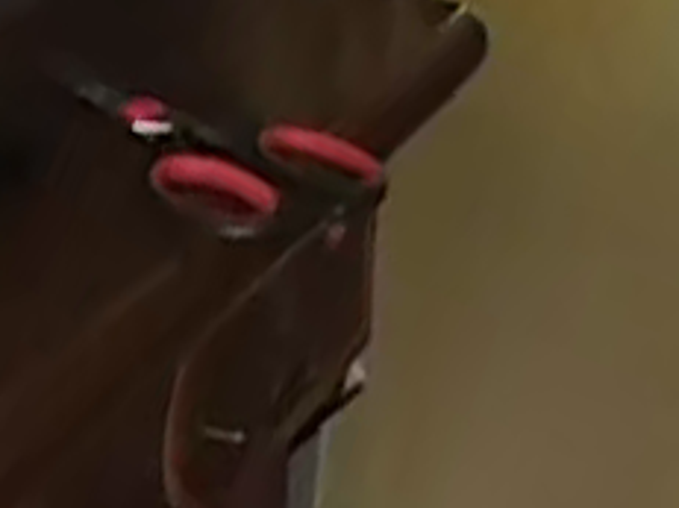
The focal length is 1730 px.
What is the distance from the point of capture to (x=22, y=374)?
0.737m

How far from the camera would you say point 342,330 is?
2.978 ft

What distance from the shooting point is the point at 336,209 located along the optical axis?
2.322 ft

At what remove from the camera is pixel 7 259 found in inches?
28.90

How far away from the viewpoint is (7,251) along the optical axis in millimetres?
734

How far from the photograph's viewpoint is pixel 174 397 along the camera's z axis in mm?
754

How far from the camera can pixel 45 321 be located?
0.737m
